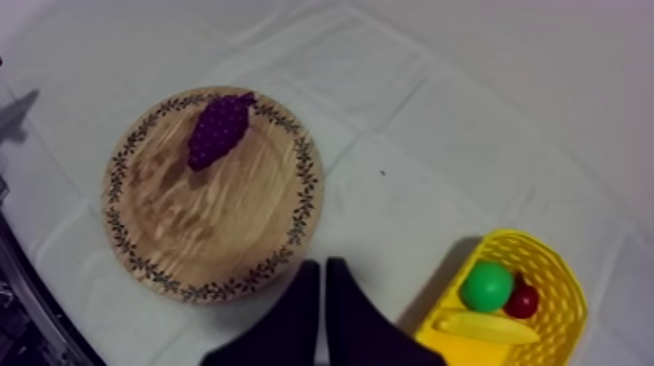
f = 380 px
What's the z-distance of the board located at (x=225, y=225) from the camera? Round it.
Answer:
46cm
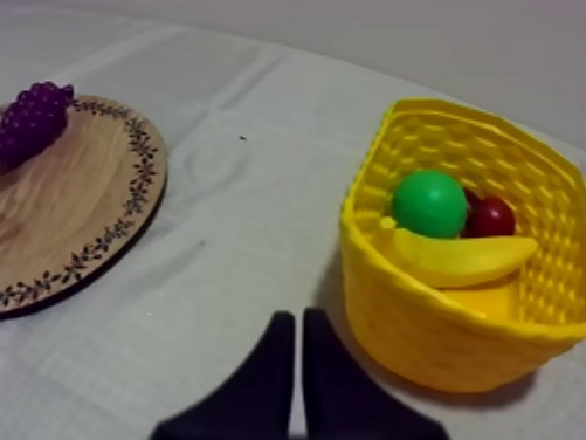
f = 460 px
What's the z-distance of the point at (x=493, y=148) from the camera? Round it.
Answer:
38cm
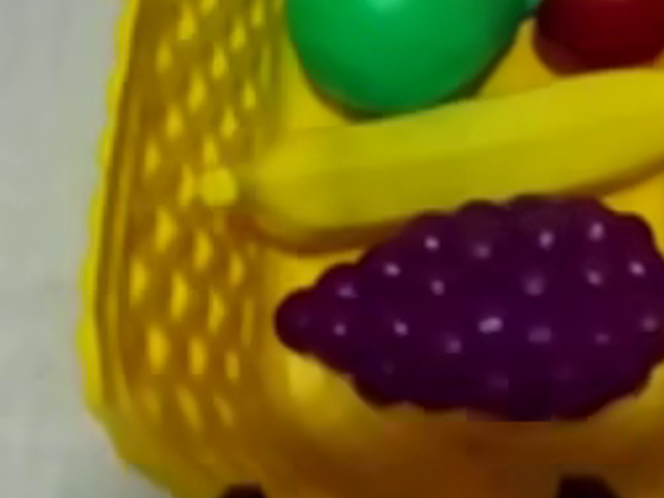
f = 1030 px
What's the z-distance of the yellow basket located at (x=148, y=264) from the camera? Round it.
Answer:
24cm
